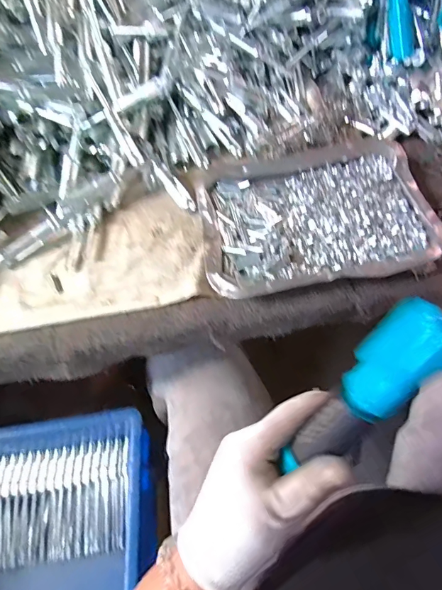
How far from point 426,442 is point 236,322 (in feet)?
1.004

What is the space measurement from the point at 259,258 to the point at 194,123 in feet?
0.811

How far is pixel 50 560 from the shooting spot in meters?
0.597

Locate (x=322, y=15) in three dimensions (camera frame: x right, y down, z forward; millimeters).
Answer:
(153, -420, 551)

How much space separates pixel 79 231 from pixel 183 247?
0.130 metres

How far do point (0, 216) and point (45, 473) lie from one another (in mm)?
361

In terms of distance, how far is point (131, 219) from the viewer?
1.649 ft

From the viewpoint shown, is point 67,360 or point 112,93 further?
point 112,93

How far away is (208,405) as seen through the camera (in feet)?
1.602

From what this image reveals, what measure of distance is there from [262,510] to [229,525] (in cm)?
2.5

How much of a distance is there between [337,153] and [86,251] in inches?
12.94

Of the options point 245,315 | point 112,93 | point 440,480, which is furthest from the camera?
point 112,93

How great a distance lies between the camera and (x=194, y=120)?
0.549 metres

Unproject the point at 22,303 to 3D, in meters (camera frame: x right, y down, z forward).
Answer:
(-0.210, 0.006, 0.456)

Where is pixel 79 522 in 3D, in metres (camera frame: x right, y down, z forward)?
(-0.187, 0.306, 0.597)

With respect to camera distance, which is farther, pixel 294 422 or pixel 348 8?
pixel 348 8

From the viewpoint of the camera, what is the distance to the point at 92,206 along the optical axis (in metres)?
0.506

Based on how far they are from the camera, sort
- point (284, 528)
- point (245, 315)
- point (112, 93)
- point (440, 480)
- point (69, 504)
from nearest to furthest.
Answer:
point (284, 528) → point (245, 315) → point (440, 480) → point (112, 93) → point (69, 504)

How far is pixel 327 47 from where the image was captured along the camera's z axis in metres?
0.579

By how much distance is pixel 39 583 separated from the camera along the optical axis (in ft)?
1.945

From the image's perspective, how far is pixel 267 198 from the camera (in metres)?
0.473

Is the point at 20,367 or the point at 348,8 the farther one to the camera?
the point at 348,8

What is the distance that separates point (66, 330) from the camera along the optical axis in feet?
1.414
